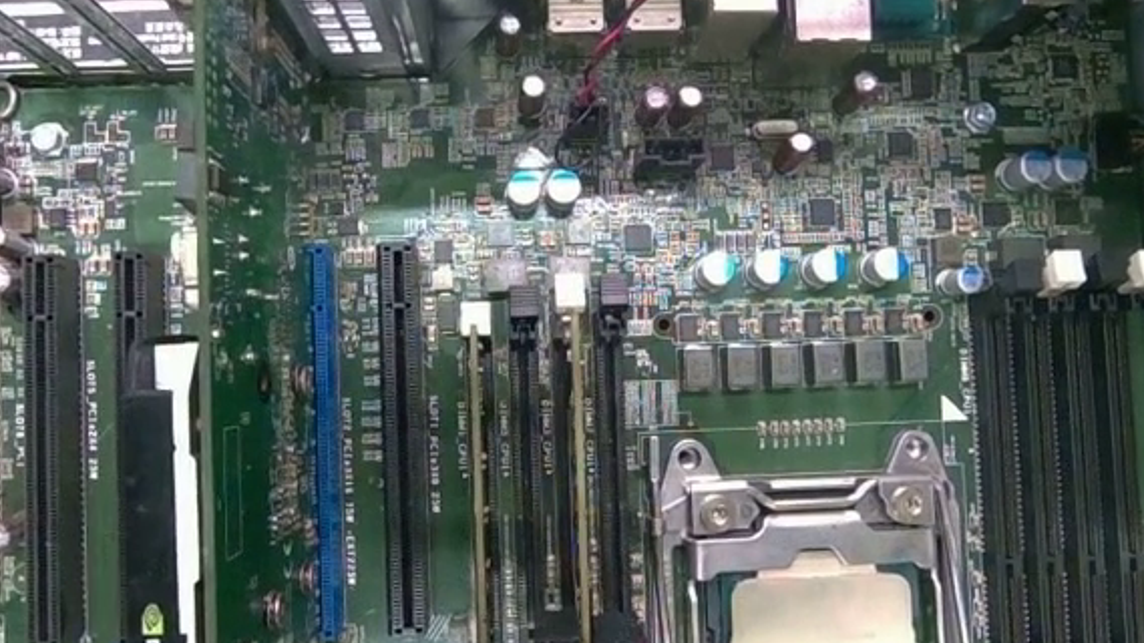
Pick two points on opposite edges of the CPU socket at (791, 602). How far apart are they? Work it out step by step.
Physical span ≈ 7.6 cm
Opposite edges: (651, 607), (966, 596)
Apparent span = √((966 − 651)² + (607 − 596)²) = 315 px
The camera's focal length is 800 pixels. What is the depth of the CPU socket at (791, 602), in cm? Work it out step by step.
Depth = focal length × physical span / apparent span = 800 × 7.6 / 315 = 19.3 cm
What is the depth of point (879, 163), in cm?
19.8
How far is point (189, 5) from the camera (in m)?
0.127
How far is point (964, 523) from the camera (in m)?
0.195
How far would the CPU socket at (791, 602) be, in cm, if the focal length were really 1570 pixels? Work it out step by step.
Depth = focal length × physical span / apparent span = 1570 × 7.6 / 315 = 37.9 cm
